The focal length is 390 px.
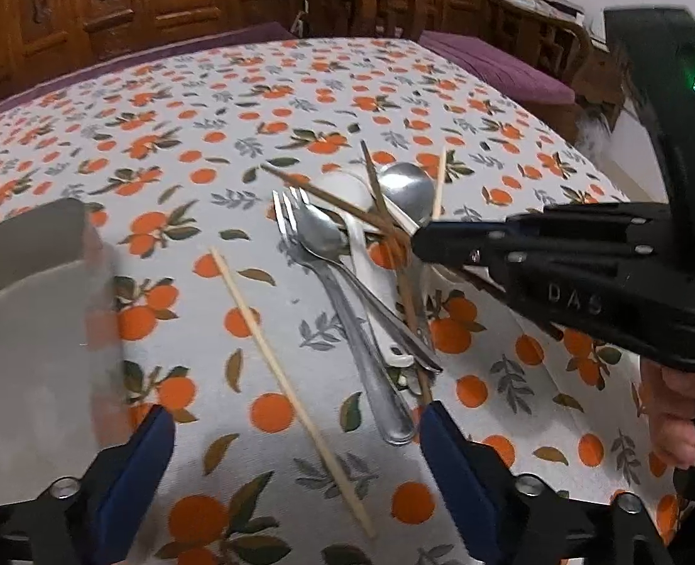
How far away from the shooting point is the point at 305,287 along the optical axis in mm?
231

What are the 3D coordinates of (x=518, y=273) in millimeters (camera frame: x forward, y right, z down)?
(123, 58, -4)

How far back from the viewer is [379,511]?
0.501 feet

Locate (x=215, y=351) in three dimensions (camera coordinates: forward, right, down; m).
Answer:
(0.196, -0.070, 0.037)

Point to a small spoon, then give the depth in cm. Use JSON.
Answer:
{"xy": [320, 234], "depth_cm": 25.0}

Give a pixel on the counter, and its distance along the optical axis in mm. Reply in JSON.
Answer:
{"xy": [186, 144], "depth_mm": 328}

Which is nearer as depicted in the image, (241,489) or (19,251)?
(241,489)

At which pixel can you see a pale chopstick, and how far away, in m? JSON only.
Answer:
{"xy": [291, 393], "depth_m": 0.185}

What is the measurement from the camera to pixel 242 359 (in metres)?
0.20

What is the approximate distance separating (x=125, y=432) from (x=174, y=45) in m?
1.17

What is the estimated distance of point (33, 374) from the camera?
16.5 centimetres

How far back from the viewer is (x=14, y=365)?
166 millimetres

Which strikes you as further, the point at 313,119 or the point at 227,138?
the point at 313,119

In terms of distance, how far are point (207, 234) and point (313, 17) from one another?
934 millimetres

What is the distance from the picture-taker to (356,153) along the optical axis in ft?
1.10

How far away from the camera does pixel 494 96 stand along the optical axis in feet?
1.67

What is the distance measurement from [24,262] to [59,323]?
60mm

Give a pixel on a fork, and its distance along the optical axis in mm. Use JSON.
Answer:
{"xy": [291, 219], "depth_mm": 258}

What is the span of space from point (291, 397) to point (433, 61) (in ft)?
2.03

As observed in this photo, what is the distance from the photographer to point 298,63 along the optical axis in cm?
49.8

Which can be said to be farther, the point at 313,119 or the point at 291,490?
the point at 313,119
